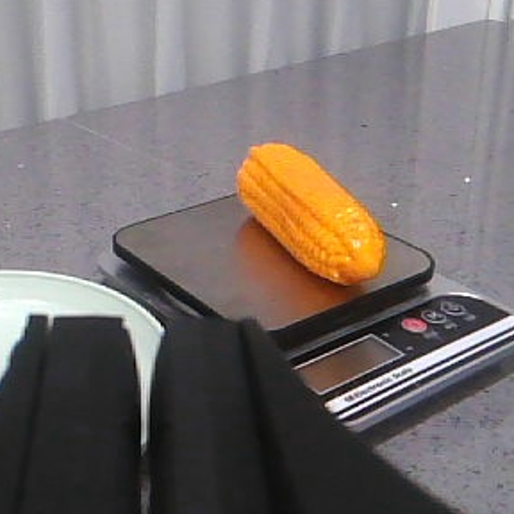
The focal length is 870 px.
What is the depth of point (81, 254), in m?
0.579
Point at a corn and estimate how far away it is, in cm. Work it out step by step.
Location: (298, 202)
Edge pixels: (281, 244), (340, 184)
Size in the image = sqrt((340 - 281)**2 + (244 - 184)**2) = 84 px
Real size ~ 4.6 cm
Depth = focal length * real size / size in the image = 870 * 4.6 / 84 = 47.6 cm
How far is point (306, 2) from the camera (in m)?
1.012
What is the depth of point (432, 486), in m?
0.360
